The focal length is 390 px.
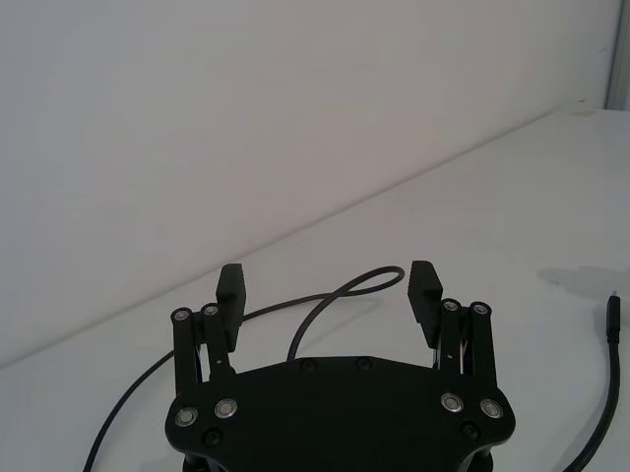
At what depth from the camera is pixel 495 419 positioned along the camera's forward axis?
4.00 inches

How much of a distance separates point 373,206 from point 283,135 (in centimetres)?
18.0

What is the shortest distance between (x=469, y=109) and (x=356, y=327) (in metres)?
0.47

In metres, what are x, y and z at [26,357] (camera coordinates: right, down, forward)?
(-0.317, 0.132, 0.423)

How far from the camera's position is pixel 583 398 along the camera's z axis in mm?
263

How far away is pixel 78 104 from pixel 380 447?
40.4 cm

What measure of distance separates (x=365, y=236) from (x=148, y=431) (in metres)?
0.33

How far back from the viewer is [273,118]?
1.566ft

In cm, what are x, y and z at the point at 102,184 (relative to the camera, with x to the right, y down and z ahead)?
(-22.1, -5.6, 40.2)

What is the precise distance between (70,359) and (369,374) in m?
0.42

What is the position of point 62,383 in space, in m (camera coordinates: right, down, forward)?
(-0.253, 0.148, 0.386)

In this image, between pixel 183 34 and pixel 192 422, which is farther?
pixel 183 34

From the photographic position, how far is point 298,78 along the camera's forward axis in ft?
1.56

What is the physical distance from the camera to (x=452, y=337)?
14.2 cm

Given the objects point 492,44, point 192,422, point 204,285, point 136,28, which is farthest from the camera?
point 492,44

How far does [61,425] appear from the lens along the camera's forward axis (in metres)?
0.34

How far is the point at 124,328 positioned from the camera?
1.458 feet

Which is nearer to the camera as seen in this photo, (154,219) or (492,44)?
(154,219)

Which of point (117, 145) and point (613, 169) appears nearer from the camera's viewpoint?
point (117, 145)

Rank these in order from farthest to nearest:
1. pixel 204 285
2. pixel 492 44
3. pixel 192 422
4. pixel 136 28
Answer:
pixel 492 44 → pixel 204 285 → pixel 136 28 → pixel 192 422

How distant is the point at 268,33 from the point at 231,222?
0.23 meters

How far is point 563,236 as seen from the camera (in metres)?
0.41

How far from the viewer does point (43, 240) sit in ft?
1.28
